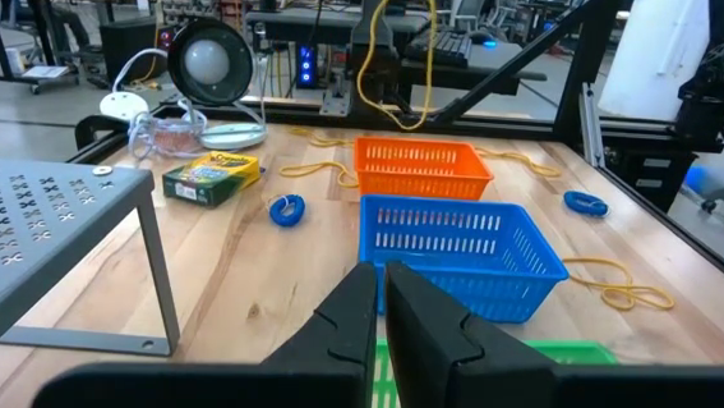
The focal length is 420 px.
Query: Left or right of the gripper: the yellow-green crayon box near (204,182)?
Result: Left.
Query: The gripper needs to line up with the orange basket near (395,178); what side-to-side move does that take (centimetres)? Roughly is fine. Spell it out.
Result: Right by five centimetres.
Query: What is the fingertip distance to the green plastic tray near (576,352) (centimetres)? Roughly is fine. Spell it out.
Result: Nineteen centimetres.
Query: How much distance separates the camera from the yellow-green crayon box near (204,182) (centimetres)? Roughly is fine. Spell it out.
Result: Forty-six centimetres.
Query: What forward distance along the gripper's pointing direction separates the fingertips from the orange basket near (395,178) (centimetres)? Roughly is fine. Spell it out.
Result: Thirty-five centimetres.
